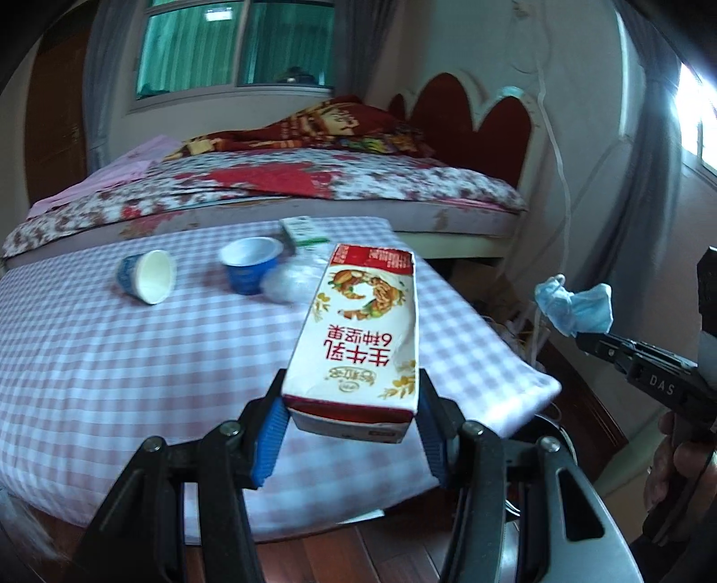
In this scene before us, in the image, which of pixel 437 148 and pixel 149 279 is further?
pixel 437 148

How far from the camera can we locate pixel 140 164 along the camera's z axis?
78.4 centimetres

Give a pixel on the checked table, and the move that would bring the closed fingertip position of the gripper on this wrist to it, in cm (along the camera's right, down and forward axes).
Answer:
(135,367), offset (-23.2, 3.2, 9.4)

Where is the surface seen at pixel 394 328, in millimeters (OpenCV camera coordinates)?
(19, 9, 118)

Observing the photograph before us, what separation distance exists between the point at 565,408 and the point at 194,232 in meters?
1.255

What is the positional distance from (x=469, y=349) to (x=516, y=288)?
38.07 inches

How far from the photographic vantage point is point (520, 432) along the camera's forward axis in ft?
1.564

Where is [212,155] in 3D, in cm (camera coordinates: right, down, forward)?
(-58.6, -64.2, 93.4)

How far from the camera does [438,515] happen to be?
474mm

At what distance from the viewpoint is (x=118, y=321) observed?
0.271 m

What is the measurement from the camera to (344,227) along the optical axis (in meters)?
0.557

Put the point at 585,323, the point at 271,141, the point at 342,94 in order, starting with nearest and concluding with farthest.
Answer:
1. the point at 585,323
2. the point at 271,141
3. the point at 342,94

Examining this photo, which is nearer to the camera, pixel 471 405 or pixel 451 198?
pixel 471 405

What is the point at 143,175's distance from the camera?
668mm

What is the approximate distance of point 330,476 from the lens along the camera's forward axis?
0.178 metres

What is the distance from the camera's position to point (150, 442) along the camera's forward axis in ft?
0.198

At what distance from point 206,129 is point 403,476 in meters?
2.128

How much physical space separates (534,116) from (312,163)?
90.4cm
